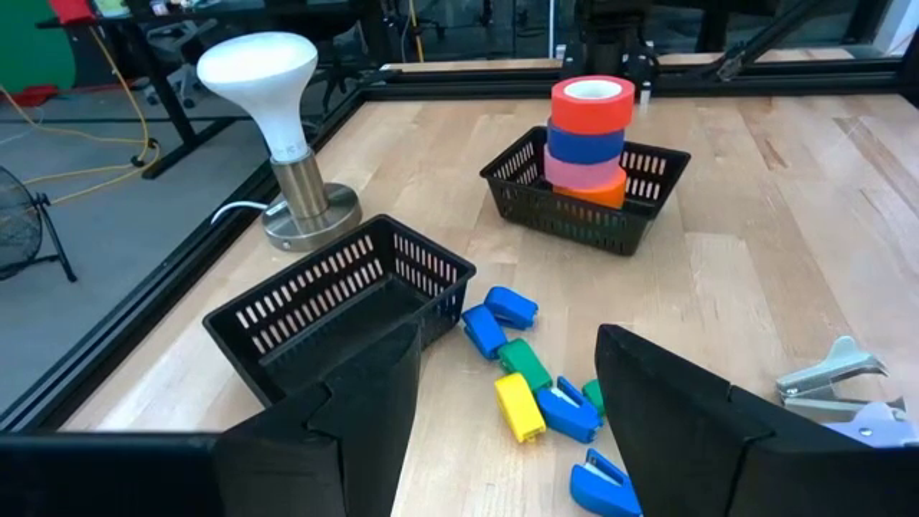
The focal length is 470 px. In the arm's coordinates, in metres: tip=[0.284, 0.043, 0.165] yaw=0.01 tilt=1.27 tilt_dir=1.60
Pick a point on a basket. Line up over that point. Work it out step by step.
Basket: pixel (649, 175)
Spot straight below the gripper: below the image
Error right in the image ≈ 0.152 m
Error up in the image ≈ 0.314 m
Image right, in the arm's axes = (cos(yaw), sin(yaw)) = (cos(0.01), sin(0.01)) = (1.000, 0.010)
Image up, in the arm's axes = (-sin(yaw), cos(yaw)) = (-0.010, 1.000)
Move = error right · image right + error up · image up = 0.152 · (1.000, 0.010) + 0.314 · (-0.010, 1.000) = (0.149, 0.316) m
Goal = tip + move = (0.284, 0.043) + (0.149, 0.316) = (0.433, 0.359) m
Distance to move = √(0.149² + 0.316²) = 0.349 m
Lined up before the move (within 0.02 m)? 0.349 ≥ 0.02, so no
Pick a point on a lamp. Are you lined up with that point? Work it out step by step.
Lamp: pixel (273, 88)
Spot straight below the gripper: below the image
Error right in the image ≈ -0.164 m
Error up in the image ≈ 0.306 m
Image right, in the arm's axes = (cos(yaw), sin(yaw)) = (cos(0.01), sin(0.01)) = (1.000, 0.010)
Image up, in the arm's axes = (-sin(yaw), cos(yaw)) = (-0.010, 1.000)
Move = error right · image right + error up · image up = -0.164 · (1.000, 0.010) + 0.306 · (-0.010, 1.000) = (-0.167, 0.304) m
Goal = tip + move = (0.284, 0.043) + (-0.167, 0.304) = (0.117, 0.347) m
Distance to move = √((-0.167)² + 0.304²) = 0.347 m
Lined up (within 0.02 m)? 0.347 ≥ 0.02, so no
